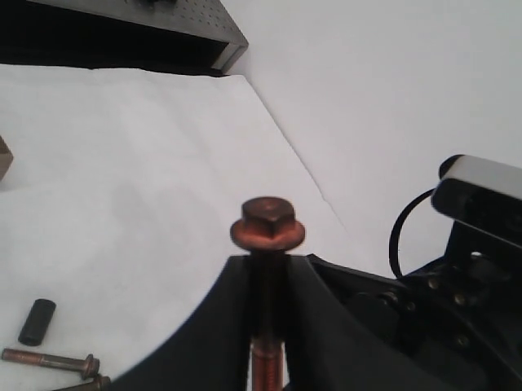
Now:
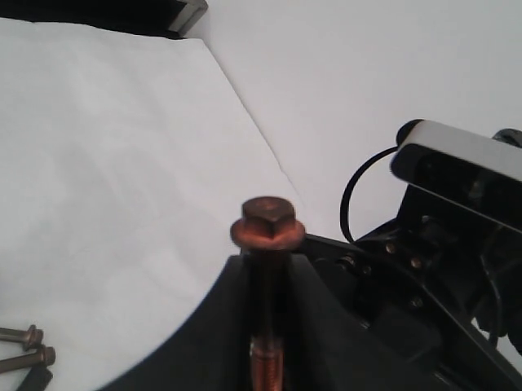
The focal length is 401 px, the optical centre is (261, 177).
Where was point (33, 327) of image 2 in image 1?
[90, 356]
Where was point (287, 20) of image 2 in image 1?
[325, 52]
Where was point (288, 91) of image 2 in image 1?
[328, 120]
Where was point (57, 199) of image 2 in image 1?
[112, 232]
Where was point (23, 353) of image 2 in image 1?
[81, 381]
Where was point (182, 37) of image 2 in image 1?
[225, 74]
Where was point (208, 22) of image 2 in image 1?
[249, 59]
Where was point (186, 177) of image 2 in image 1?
[230, 208]
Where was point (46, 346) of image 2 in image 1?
[103, 375]
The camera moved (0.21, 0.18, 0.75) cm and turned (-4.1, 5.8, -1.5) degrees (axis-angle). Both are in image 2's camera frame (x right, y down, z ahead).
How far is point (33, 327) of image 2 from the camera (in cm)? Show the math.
In image 1: (90, 356)
Lens distortion: small
Without the rotation = (90, 356) rotated by (4.1, -5.8, 1.5) degrees = (41, 325)
Disparity in x = 41 - 33 = 8 px, too small to triangulate
Depth ≈ 32.4 cm
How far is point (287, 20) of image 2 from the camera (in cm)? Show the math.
In image 1: (325, 52)
Lens distortion: small
Without the rotation = (325, 52) rotated by (4.1, -5.8, 1.5) degrees = (289, 23)
Disparity in y = 23 - 20 = 3 px, too small to triangulate
Depth ≈ 70.3 cm
